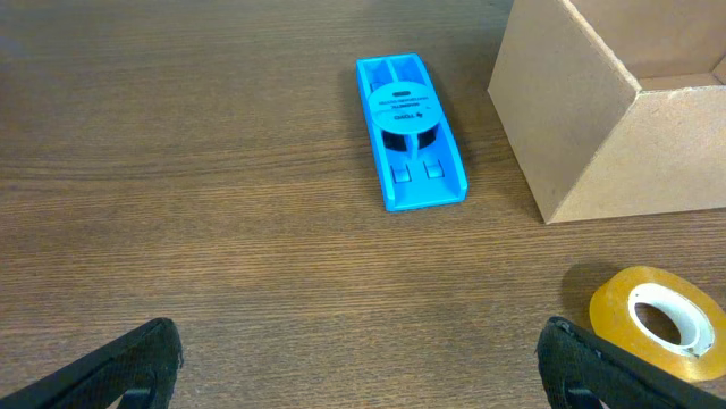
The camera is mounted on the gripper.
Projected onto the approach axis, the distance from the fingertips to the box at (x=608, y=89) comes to 0.101 metres.
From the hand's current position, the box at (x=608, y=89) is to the right.
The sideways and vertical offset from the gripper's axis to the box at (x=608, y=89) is 0.112 metres to the right and 0.047 metres up.
